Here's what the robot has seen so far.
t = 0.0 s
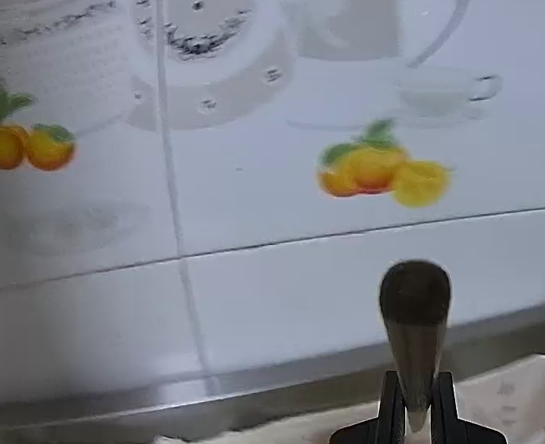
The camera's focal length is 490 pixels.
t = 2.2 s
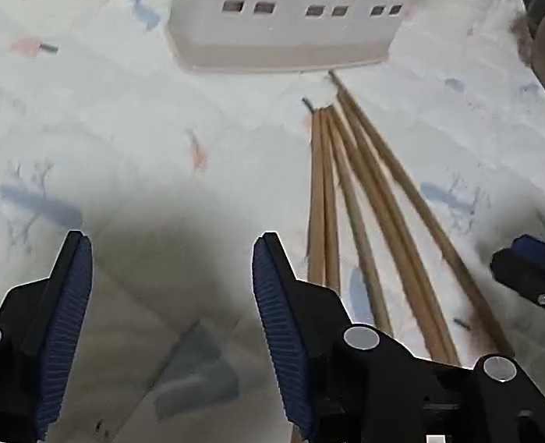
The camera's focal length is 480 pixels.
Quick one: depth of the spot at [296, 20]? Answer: That's 31.2 cm.
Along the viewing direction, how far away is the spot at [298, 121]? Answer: Around 31.9 cm.
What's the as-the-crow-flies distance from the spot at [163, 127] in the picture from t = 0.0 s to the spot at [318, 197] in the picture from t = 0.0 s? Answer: Approximately 11.7 cm.
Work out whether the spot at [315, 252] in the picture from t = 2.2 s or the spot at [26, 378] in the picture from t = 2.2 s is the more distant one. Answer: The spot at [315, 252] in the picture from t = 2.2 s, I'd say.
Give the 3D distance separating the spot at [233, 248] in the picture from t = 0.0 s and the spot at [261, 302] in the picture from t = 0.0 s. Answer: The distance is about 5.1 cm.
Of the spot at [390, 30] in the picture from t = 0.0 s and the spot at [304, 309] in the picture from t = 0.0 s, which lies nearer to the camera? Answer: I'd say the spot at [390, 30] in the picture from t = 0.0 s.
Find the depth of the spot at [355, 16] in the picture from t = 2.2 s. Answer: The camera is 33.2 cm from the spot at [355, 16] in the picture from t = 2.2 s.
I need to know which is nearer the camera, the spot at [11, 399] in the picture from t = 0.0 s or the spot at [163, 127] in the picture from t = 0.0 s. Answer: It looks like the spot at [163, 127] in the picture from t = 0.0 s is nearer.
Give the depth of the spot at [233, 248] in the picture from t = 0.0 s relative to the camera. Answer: Estimated at 34.7 cm.
